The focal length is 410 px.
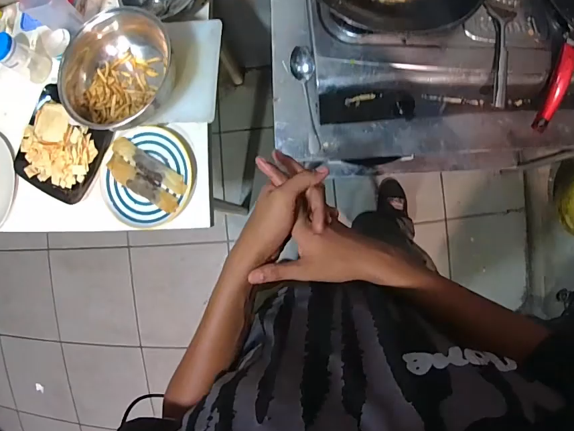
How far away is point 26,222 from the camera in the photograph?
2.597ft

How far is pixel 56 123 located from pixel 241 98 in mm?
865

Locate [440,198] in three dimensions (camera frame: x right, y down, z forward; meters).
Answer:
(0.575, -0.056, 1.476)

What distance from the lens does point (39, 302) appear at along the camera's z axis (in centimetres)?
159.4

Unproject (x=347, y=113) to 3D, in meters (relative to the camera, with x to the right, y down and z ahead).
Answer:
(0.100, -0.168, 0.659)

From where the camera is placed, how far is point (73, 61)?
632mm

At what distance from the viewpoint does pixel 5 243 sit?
1.568 metres

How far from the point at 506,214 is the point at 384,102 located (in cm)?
110.4

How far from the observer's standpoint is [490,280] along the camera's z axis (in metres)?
1.430

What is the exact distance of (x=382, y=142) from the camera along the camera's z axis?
0.729 metres

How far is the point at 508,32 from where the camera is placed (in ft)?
1.945

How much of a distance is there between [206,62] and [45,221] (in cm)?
48.9

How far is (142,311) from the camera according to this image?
5.094ft

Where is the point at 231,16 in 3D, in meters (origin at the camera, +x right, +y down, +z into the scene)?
(-0.208, -0.717, 1.362)

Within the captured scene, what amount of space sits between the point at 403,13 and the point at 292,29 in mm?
238

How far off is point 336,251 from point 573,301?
1.379m

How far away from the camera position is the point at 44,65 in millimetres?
802
